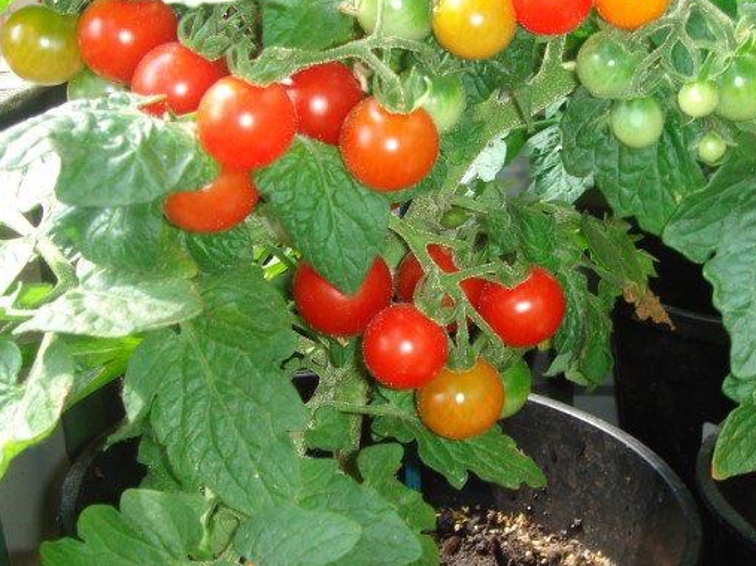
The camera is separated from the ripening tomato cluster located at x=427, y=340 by 497mm.
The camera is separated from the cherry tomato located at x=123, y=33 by 445mm.
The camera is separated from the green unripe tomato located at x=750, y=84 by 452mm.
